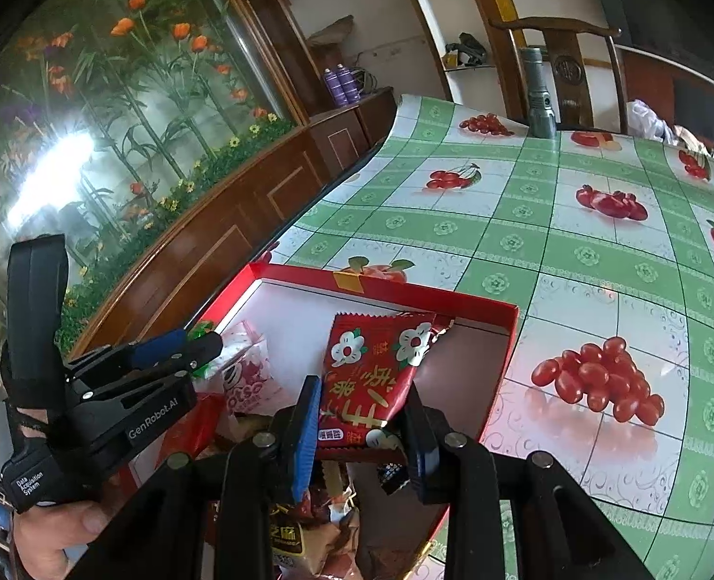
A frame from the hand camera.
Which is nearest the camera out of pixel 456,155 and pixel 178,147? Pixel 456,155
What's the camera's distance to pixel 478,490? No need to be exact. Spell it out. Five centimetres
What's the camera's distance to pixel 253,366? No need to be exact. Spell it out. Nineteen centimetres
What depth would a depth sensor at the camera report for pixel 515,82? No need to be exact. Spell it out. Eighty-eight centimetres
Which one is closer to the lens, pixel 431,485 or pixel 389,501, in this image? Pixel 431,485
